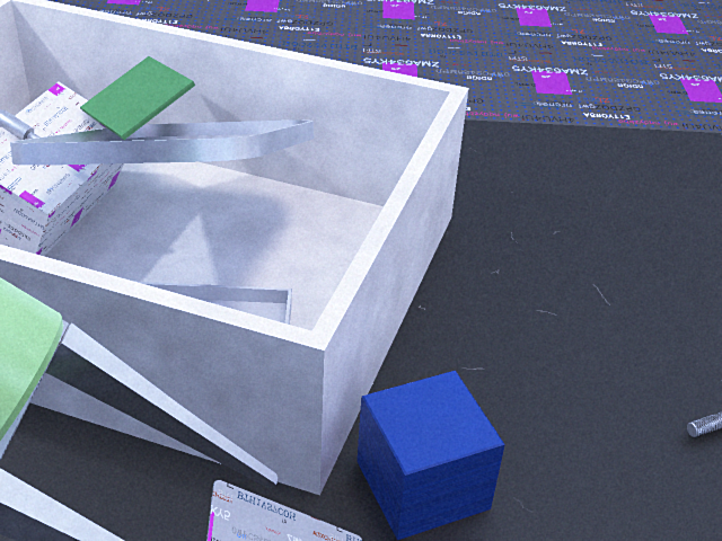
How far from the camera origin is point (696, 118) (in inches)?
88.37

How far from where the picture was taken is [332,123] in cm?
75.5

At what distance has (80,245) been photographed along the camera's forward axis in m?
0.73

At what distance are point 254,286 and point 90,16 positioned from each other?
0.28m

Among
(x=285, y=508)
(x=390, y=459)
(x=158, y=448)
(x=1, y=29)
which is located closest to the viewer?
(x=285, y=508)

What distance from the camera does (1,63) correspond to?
0.80m

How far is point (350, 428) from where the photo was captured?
1.975 ft

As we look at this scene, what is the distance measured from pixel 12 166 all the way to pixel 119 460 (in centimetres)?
23.5

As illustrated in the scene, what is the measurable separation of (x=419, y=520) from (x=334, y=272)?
23.6cm

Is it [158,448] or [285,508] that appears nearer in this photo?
[285,508]

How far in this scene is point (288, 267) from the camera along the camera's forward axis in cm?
72.1

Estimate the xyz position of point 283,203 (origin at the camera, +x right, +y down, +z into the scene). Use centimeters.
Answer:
(-6.4, -5.5, 78.5)

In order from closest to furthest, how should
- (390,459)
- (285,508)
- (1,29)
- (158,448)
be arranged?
(285,508) < (390,459) < (158,448) < (1,29)

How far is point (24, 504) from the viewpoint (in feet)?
1.15

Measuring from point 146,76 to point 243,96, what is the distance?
7.9 cm

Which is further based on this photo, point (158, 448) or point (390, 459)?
point (158, 448)

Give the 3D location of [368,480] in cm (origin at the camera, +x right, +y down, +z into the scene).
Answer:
(0.4, 12.6, 57.0)

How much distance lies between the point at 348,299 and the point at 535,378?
188mm

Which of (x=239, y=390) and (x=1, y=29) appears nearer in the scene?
(x=239, y=390)

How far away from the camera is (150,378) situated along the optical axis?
21.69 inches

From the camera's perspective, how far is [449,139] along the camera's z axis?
685 millimetres

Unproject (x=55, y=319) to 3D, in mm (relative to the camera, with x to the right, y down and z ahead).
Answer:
(-119, 19, 372)

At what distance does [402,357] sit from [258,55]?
265mm
